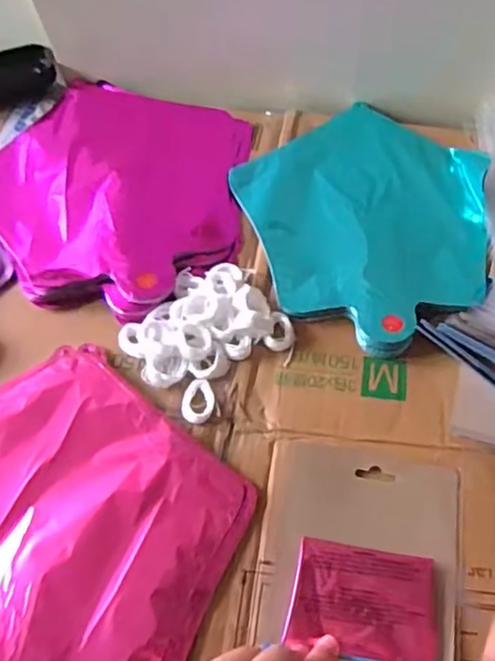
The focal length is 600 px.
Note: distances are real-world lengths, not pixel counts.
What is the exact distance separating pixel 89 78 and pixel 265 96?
18.2 cm

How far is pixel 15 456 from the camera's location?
42.2 cm

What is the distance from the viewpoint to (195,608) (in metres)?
0.377

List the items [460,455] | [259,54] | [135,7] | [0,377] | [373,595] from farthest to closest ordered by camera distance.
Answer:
1. [259,54]
2. [135,7]
3. [0,377]
4. [460,455]
5. [373,595]

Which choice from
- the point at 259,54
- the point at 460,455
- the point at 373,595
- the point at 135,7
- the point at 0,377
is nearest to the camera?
the point at 373,595

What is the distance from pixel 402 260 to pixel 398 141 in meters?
0.142

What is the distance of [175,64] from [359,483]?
0.450m

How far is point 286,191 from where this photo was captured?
52.6 cm

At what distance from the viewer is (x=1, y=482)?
1.366ft

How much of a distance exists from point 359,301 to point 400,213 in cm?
10.7

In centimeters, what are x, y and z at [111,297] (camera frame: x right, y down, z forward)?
(-10.2, -2.6, 47.9)

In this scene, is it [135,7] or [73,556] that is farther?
[135,7]

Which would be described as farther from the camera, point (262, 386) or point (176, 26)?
point (176, 26)

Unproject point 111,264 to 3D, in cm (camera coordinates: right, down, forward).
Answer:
(-10.3, -5.2, 48.8)

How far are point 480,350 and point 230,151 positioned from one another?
29.7 cm

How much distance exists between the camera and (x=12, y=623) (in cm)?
37.2

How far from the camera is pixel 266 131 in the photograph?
23.00 inches

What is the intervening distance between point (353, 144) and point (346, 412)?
0.864ft

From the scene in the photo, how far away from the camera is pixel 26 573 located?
385 mm

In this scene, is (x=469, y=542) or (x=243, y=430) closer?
(x=469, y=542)

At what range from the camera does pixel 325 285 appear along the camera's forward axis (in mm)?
469

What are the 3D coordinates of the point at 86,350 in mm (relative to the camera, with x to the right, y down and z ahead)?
(-116, 14, 465)

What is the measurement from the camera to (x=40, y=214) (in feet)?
1.718
